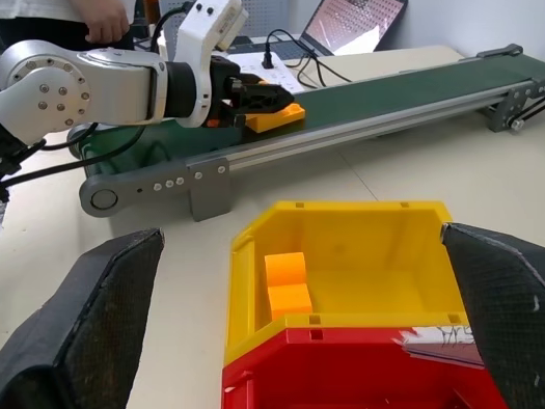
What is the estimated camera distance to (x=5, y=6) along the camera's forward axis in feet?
2.785

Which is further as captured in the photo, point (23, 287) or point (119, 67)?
point (23, 287)

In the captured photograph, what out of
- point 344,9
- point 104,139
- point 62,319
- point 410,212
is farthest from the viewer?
point 344,9

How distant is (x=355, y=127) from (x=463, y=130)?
243 mm

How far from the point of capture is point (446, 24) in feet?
2.998

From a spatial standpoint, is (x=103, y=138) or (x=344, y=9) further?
(x=344, y=9)

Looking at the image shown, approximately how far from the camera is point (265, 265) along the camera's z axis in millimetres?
340

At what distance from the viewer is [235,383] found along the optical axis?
24.2 cm

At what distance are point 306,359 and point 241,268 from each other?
0.365 ft

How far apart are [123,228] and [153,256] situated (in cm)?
34.3

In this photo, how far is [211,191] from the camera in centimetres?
40.6

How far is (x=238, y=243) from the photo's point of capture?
34.8cm

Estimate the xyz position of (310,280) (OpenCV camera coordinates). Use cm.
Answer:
(3.4, 6.8, 36.4)

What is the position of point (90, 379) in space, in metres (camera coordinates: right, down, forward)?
(-0.028, 0.027, 0.063)

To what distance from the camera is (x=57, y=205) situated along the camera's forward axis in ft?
1.429

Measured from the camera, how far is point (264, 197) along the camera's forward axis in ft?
1.504

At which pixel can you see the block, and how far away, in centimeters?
(273,117), 41.9 centimeters

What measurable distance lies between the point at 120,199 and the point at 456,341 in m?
0.280
